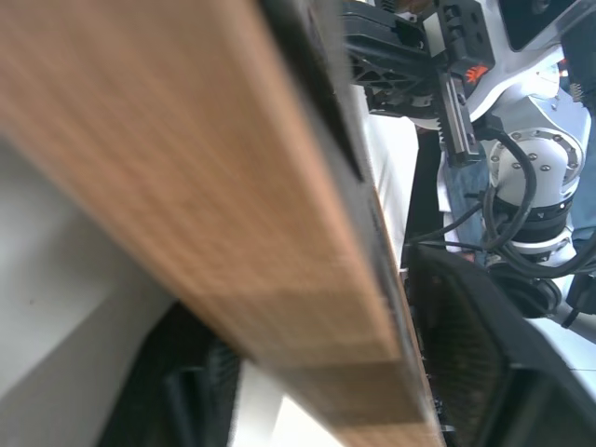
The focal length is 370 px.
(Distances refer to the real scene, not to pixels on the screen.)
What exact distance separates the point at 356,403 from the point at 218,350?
0.031 meters

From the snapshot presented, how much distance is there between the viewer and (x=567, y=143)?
8.69 inches

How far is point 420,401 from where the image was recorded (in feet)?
0.242

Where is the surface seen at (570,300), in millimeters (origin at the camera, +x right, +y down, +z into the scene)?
(248, 69, 331)

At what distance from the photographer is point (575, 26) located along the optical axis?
0.430 feet

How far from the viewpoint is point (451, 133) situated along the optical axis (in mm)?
154

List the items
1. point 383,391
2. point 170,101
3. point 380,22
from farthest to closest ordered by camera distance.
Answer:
point 380,22
point 383,391
point 170,101

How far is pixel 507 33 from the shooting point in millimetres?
148

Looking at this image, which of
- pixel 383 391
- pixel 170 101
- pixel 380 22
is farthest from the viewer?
pixel 380 22

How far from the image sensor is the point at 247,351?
2.63 inches

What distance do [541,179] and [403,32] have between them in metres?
0.157

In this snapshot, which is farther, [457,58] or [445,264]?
[457,58]

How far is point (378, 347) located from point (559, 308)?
1.179 ft

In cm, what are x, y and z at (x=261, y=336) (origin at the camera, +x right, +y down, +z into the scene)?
(-0.6, 1.9, 6.4)

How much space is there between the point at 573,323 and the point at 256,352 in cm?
37.6

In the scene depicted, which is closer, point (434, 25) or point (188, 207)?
point (188, 207)

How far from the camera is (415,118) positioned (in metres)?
0.187

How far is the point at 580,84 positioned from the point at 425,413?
13.1cm

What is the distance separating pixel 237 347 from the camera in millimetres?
67

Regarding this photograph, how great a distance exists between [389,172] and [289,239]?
0.875ft

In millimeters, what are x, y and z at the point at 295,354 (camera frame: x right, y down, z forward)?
(0, 23, 66)

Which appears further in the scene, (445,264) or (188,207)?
(445,264)

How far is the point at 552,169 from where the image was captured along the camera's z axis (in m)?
0.232
